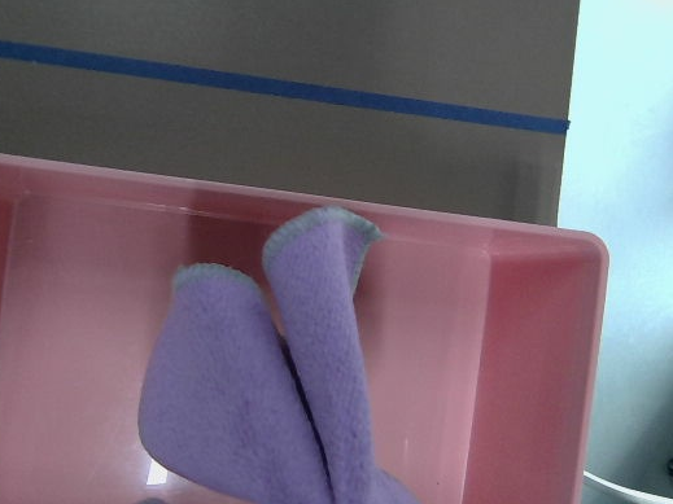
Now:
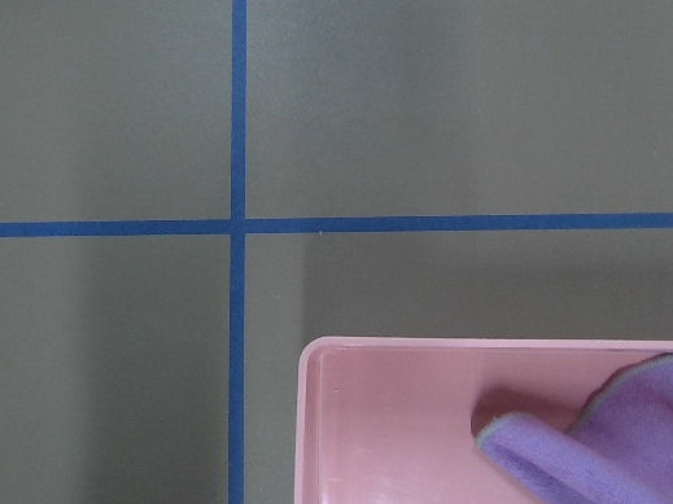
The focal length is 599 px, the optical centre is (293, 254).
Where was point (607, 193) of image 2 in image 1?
[350, 69]
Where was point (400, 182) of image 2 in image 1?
[132, 19]
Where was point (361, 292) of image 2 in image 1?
[72, 135]
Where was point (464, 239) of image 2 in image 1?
[196, 94]
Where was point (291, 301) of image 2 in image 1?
out of view
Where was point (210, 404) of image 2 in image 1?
out of view
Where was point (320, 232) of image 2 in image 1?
[33, 62]
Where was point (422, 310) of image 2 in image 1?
[139, 164]
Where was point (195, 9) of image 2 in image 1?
out of view
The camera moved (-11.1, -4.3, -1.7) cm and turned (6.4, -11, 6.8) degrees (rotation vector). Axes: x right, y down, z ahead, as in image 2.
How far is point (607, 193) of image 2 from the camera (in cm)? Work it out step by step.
Same point in image 1: (350, 69)
Lens distortion: small
Corrected for the turn = (350, 69) rotated by (-6.4, 11, -6.8) degrees = (447, 123)
Shift in x = 447 - 607 = -160 px
Pixels from centre = 447 - 293 = 154 px
Depth = (focal length · move right - pixels from centre · move ahead) / shift = (599 · (-11.1) - 154 · (-1.7)) / (-160) = (-6648.9 - (-261.8)) / (-160) = -6387.1 / (-160) = 39.9 cm
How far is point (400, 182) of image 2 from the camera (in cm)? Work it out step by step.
Same point in image 1: (132, 19)
Lens distortion: small
Corrected for the turn = (132, 19) rotated by (-6.4, 11, -6.8) degrees = (233, 112)
Shift in x = 233 - 400 = -167 px
Pixels from centre = 233 - 293 = -60 px
Depth = (focal length · move right - pixels from centre · move ahead) / shift = (599 · (-11.1) - (-60) · (-1.7)) / (-167) = (-6648.9 - 102) / (-167) = -6750.9 / (-167) = 40.4 cm
